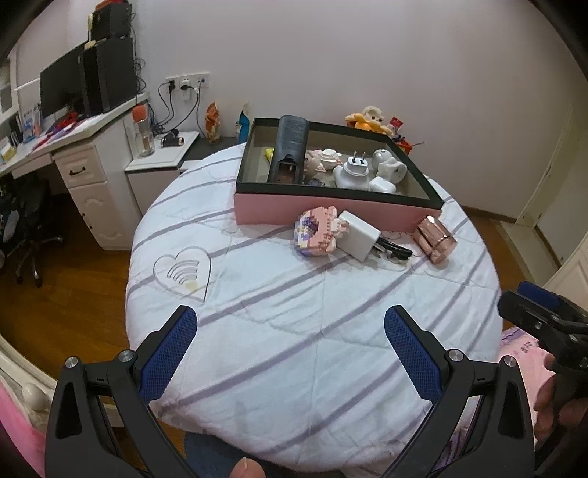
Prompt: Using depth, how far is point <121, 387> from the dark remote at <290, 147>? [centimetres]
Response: My estimate is 29.3 cm.

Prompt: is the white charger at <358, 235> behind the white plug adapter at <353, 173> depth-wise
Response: No.

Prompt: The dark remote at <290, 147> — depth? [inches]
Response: 11.0 in, roughly.

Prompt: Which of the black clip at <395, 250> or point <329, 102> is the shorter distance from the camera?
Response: The black clip at <395, 250> is nearer the lens.

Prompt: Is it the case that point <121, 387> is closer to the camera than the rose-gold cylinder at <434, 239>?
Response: Yes.

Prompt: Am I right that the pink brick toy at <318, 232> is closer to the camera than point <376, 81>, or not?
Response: Yes.

